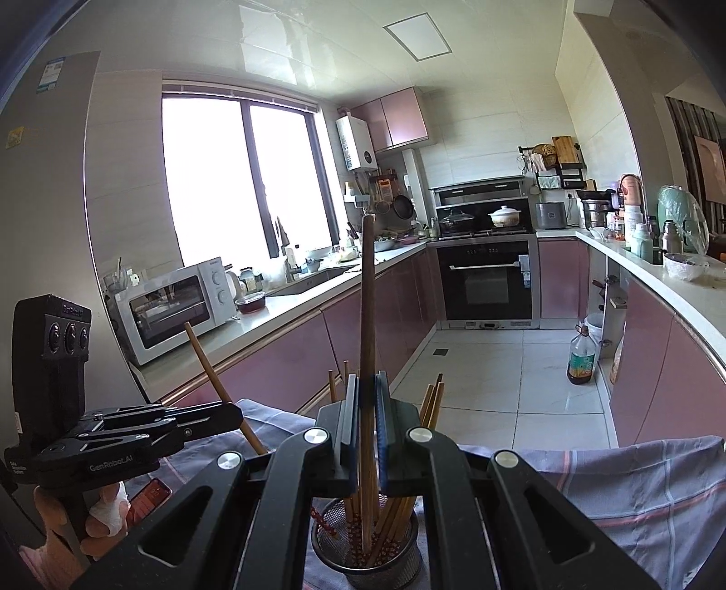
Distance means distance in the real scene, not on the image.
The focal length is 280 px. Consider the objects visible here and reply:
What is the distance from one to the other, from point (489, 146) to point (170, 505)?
9.472ft

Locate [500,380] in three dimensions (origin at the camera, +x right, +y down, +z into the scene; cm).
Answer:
(85.5, 41.6, 157.2)

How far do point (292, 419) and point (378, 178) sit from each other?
2621 millimetres

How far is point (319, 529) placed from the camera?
18.6 cm

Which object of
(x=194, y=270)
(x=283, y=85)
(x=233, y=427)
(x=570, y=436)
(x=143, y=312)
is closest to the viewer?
(x=233, y=427)

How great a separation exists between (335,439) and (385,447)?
0.051ft

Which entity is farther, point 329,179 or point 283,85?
point 329,179

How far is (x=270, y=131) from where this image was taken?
170.3cm

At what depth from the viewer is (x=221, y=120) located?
131.6 cm

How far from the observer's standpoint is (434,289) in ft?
7.71

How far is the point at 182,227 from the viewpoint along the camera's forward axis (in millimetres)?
1196

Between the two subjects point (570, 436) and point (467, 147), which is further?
point (467, 147)

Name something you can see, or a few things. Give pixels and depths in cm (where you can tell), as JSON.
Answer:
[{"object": "cloth", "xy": [635, 490]}, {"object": "oil bottle", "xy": [581, 359], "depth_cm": 122.3}, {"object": "red phone", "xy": [150, 497]}]

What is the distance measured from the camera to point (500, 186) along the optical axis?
2.14 m

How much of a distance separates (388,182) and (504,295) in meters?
1.56

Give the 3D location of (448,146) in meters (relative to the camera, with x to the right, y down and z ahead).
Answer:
(0.825, -1.640, 2.286)

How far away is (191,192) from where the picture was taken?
4.020ft

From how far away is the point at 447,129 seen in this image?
7.250 ft
